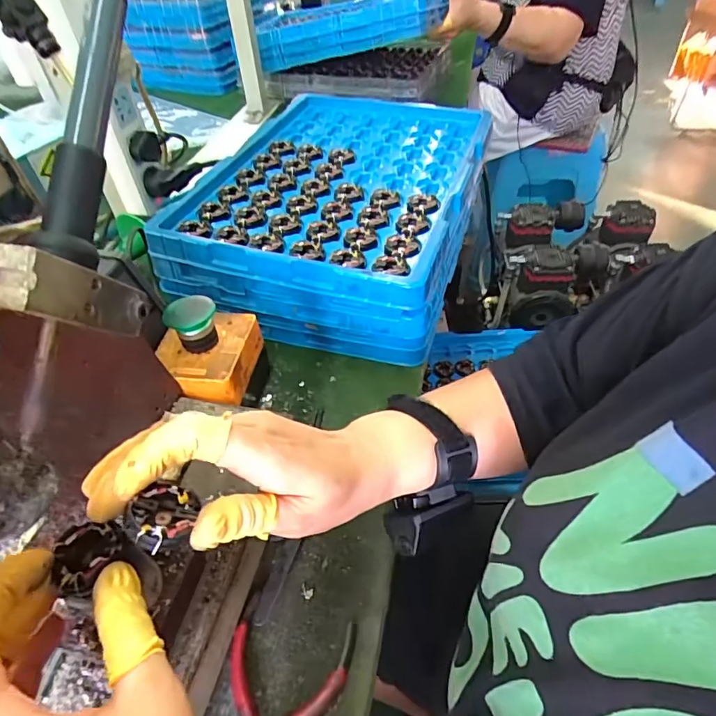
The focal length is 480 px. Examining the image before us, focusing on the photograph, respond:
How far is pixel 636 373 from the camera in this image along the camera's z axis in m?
0.252

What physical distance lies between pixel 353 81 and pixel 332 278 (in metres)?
0.629

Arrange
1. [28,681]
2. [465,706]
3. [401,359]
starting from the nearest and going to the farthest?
[28,681]
[465,706]
[401,359]

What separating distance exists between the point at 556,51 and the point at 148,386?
46.50 inches

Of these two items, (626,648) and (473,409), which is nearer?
(626,648)

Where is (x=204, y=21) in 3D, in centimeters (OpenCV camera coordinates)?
(-29.8, -65.4, 92.4)

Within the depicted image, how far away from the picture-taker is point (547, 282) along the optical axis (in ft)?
2.860

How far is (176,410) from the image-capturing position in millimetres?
360

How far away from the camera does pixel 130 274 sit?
0.355 meters

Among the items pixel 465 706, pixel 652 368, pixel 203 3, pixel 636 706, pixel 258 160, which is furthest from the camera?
pixel 203 3

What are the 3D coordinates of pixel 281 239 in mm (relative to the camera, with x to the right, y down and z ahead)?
(-71, -110, 444)

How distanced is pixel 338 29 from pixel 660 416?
848mm

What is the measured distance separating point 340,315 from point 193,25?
2.818 ft

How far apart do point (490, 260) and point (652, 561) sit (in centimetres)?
97.0

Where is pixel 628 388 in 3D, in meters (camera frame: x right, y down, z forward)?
(0.145, 0.017, 0.254)

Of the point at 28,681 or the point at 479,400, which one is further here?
the point at 479,400

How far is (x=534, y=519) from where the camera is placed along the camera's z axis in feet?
0.815

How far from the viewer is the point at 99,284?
178 millimetres

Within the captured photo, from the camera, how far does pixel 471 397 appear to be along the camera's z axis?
0.345 meters

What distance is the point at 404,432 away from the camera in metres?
0.300

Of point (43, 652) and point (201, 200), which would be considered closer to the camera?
point (43, 652)

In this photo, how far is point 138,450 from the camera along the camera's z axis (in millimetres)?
206

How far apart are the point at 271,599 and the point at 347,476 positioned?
11.8cm
